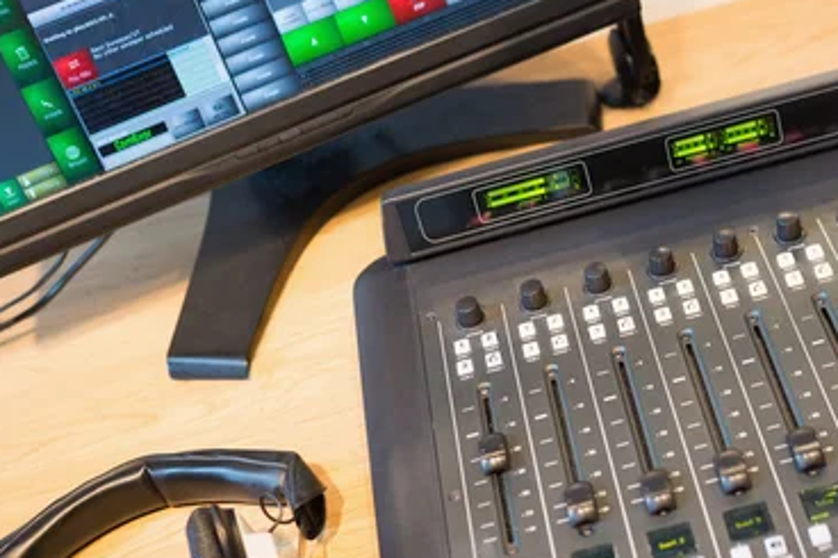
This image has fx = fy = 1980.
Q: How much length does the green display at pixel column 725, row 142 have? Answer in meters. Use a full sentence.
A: The object referred to as the green display at pixel column 725, row 142 is roughly 0.058 m long.
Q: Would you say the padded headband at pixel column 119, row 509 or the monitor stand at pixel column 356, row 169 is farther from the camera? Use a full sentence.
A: As for the padded headband at pixel column 119, row 509 and the monitor stand at pixel column 356, row 169, the farther away is the monitor stand.
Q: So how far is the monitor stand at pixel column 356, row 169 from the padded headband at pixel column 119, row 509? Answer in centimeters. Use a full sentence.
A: A string stretched from the monitor stand at pixel column 356, row 169 to the padded headband at pixel column 119, row 509 would measure 26.9 cm.
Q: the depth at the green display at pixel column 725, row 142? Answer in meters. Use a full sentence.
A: Along the camera's viewing axis, the green display at pixel column 725, row 142 is 1.043 m out.
